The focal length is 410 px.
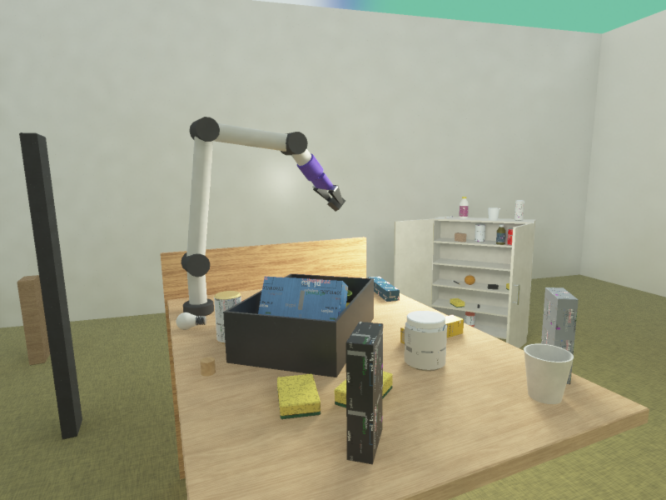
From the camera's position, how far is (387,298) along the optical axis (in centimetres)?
136.3

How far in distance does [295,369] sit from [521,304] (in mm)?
2136

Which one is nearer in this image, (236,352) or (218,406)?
(218,406)

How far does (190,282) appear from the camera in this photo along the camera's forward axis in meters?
1.238

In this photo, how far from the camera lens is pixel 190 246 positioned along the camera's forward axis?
1222mm

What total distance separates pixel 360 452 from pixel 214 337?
0.598 metres

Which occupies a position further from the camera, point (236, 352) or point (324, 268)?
point (324, 268)

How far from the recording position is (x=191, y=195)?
3.976ft

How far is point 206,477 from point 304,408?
0.192 meters

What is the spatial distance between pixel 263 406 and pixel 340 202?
858mm

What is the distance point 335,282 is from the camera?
981mm

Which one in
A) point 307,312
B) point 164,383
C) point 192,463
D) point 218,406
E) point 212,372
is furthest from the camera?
point 164,383

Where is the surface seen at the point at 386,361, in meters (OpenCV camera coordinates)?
(0.121, 0.250, 0.924)

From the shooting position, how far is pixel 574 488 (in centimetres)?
146.4

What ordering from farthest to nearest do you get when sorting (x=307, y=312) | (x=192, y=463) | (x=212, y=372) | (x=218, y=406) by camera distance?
(x=307, y=312) > (x=212, y=372) > (x=218, y=406) > (x=192, y=463)

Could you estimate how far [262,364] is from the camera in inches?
35.42

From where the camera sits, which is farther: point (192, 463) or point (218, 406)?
point (218, 406)

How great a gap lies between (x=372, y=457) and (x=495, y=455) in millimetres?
185

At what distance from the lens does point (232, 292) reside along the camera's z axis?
105.0 cm

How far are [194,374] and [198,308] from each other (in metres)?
0.384

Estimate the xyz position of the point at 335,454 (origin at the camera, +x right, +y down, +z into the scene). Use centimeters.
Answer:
(0.3, 30.6, 61.5)

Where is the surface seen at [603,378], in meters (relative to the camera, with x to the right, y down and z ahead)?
(1.477, 0.703, 2.249)

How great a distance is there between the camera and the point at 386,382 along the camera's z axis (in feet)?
2.544
